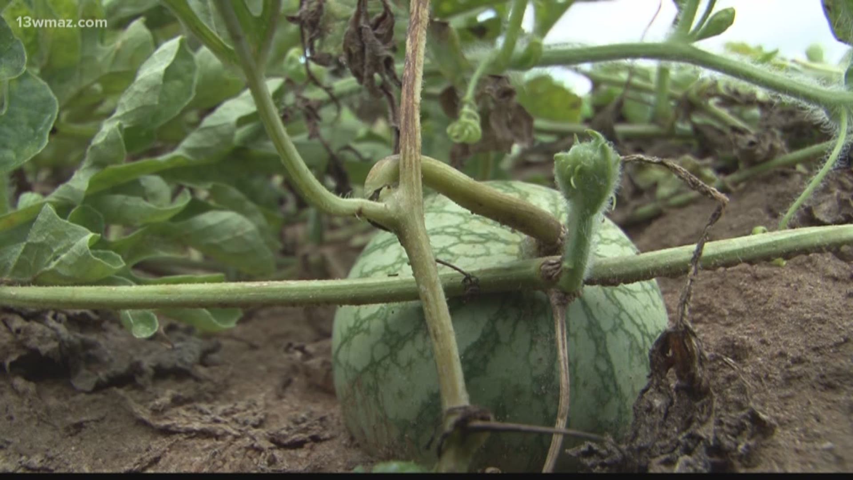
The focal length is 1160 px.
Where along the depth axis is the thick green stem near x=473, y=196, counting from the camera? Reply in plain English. The photo places the thick green stem near x=473, y=196 at a depth of 561 mm.
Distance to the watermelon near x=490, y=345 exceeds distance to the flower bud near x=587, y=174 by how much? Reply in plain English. The depth of the watermelon near x=490, y=345 minus the depth of the flower bud near x=587, y=174 comes out to 81 mm.
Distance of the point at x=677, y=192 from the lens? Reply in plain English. In this image, the depth of the point at x=677, y=192 is roughly 857 mm.
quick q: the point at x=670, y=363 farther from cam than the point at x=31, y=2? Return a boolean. False
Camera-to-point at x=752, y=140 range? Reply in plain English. Measured from the camera, the point at x=752, y=140 is 791 mm away.
